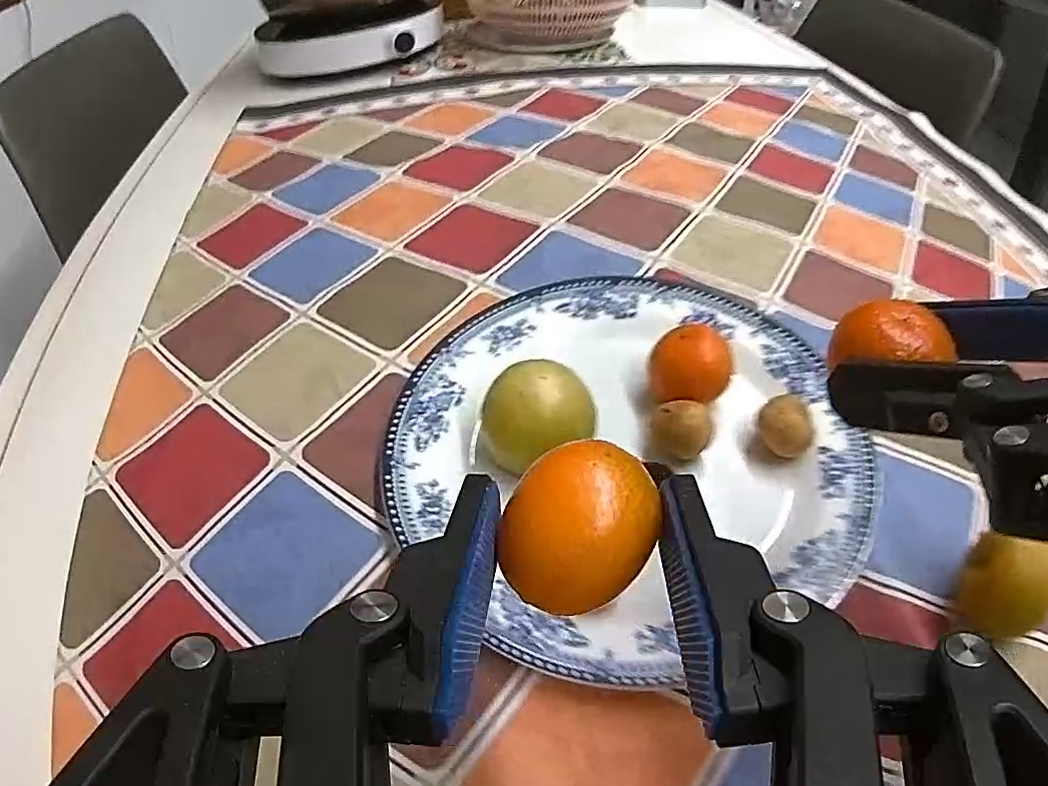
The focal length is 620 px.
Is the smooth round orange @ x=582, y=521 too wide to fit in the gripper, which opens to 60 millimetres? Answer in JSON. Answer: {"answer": false}
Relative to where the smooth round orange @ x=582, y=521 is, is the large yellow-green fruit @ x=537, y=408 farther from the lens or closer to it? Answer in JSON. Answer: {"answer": "farther"}
